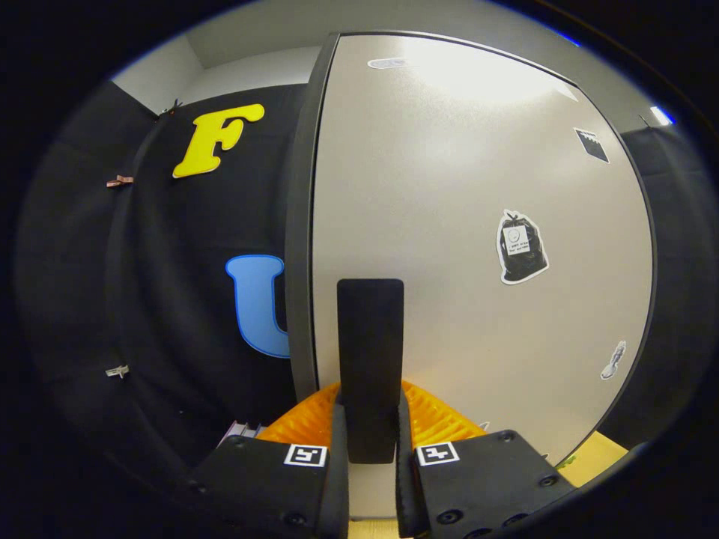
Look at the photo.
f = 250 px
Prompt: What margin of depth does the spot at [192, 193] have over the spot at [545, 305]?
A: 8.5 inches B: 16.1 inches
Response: B

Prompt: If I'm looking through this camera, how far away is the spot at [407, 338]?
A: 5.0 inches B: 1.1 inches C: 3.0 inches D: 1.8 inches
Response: A

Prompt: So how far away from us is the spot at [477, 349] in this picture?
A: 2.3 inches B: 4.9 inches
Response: B

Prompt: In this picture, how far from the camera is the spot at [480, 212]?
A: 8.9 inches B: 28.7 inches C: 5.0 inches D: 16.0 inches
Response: C

